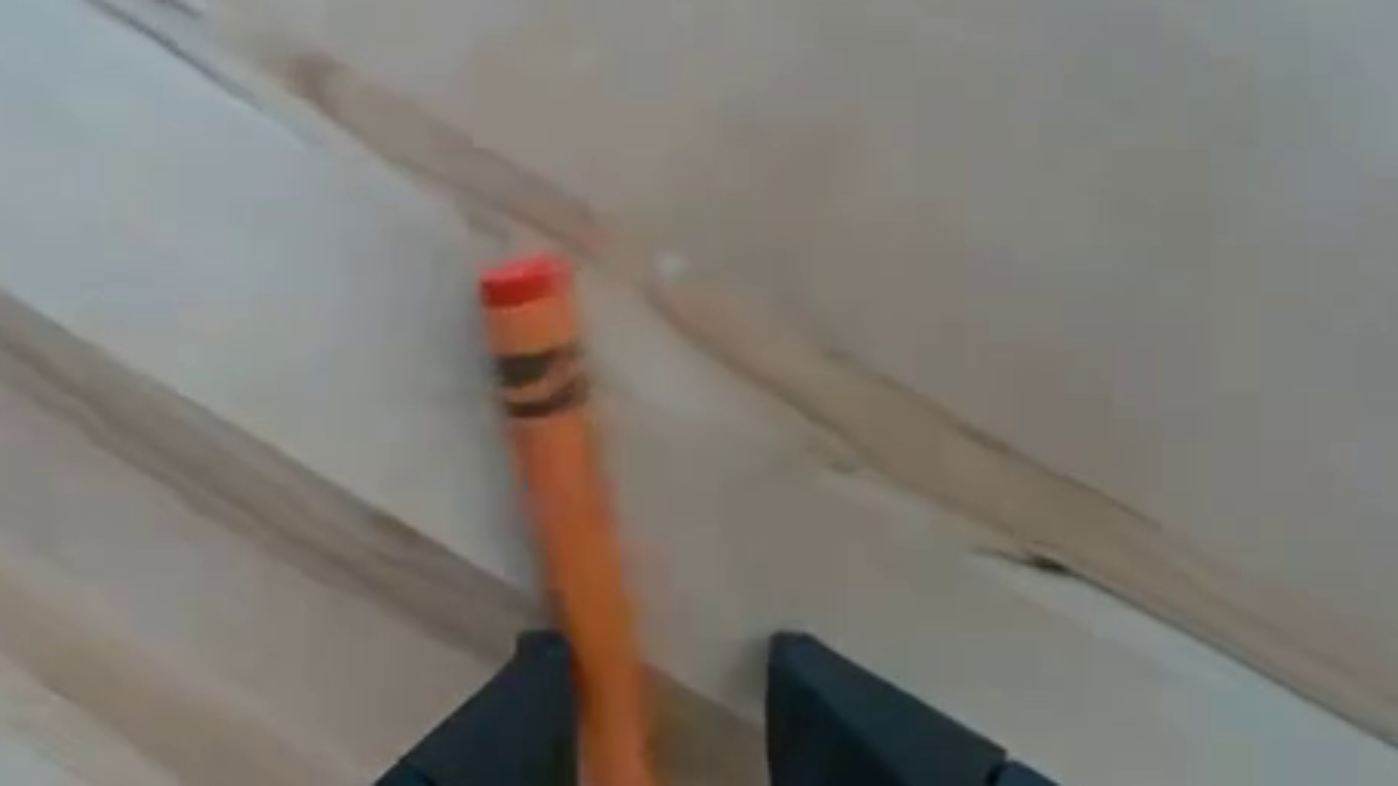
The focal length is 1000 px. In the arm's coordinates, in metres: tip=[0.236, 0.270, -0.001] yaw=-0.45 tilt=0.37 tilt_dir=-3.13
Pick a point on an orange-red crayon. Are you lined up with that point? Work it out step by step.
Orange-red crayon: at (526, 287)
Where the gripper would land: (698, 644)
Offset right in the picture: about -0.019 m
Offset up in the picture: about 0.041 m
Picture right, in the arm's axes = (cos(yaw), sin(yaw)) = (cos(-0.45), sin(-0.45)) = (0.900, -0.435)
Picture up, in the arm's axes = (-sin(yaw), cos(yaw)) = (0.435, 0.900)
Move = offset right * picture right + offset up * picture up = -0.019 * (0.900, -0.435) + 0.041 * (0.435, 0.900) = (0.001, 0.045) m
New position = tip + move = (0.236, 0.270) + (0.001, 0.045) = (0.237, 0.315) m
Length of the move = sqrt(0.001^2 + 0.045^2) = 0.045 m
Lined up (within 0.02 m)? 0.045 >= 0.02, so no
